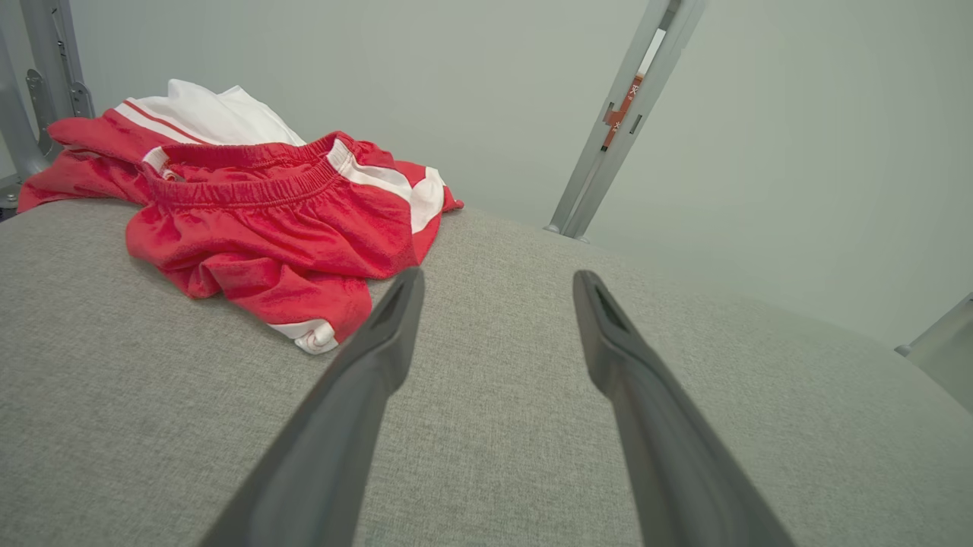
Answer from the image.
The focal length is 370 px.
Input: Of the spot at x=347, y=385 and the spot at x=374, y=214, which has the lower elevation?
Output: The spot at x=374, y=214.
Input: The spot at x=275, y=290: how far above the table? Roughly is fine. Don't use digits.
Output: Three centimetres.
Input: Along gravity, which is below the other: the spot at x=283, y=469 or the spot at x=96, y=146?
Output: The spot at x=96, y=146.
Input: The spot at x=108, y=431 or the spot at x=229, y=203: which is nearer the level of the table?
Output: The spot at x=108, y=431.
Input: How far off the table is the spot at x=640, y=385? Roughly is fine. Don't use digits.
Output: Fifteen centimetres.
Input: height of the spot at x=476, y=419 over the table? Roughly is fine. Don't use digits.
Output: Zero centimetres.
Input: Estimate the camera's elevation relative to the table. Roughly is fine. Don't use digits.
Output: Twenty centimetres.
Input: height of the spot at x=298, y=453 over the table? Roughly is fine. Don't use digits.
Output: Fourteen centimetres.
